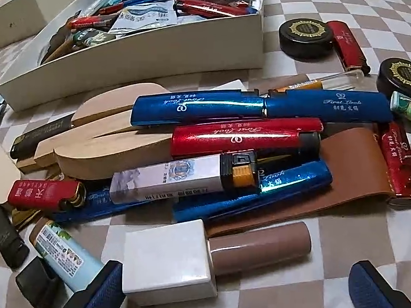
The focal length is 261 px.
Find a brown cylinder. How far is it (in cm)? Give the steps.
Position in the image: (259, 248)
Edge pixels: (256, 230), (264, 267)
Apparent size = √((264 − 256)² + (267 − 230)²) = 38 px
Physical size ≈ 1.7 cm
Distance from the camera = focal length × physical size / apparent size = 261 × 1.7 / 38 = 11.7 cm
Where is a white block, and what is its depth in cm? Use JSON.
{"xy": [169, 263], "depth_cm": 10.3}
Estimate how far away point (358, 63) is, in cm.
17.6
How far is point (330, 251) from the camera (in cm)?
11.7
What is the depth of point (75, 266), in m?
0.116
